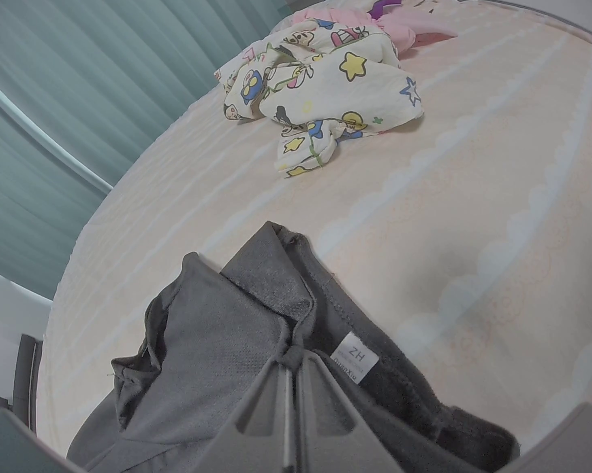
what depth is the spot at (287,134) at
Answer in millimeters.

221 mm

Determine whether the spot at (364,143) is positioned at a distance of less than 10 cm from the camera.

no

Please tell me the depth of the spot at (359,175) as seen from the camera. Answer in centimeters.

15.2 cm

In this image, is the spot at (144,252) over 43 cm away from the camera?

no

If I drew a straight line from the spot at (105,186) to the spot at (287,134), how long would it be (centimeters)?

164.9 cm

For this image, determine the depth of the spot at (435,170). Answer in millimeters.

125 mm

